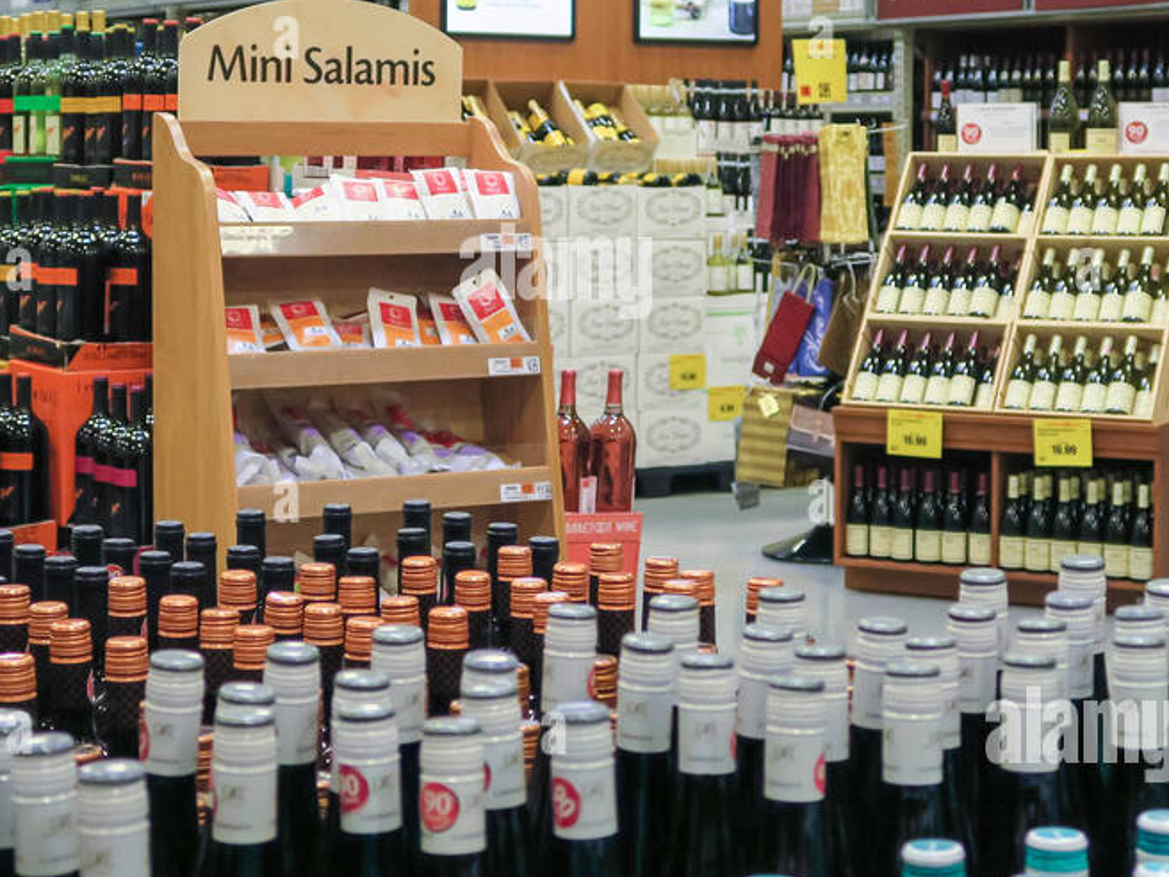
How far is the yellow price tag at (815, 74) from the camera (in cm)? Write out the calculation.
Edges: (820, 34), (820, 106)
Real size ≈ 30.5 cm
Apparent size = 106 − 34 = 72 px
Focal length ≈ 2180 px
Distance = focal length × real size / apparent size = 2180 × 30.5 / 72 = 923.5 cm
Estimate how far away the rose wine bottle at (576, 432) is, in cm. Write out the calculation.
Edges: (570, 369), (577, 511)
Real size ≈ 38.8 cm
Apparent size = √((577 − 570)² + (511 − 369)²) = 142 px
Distance = focal length × real size / apparent size = 2180 × 38.8 / 142 = 595.7 cm
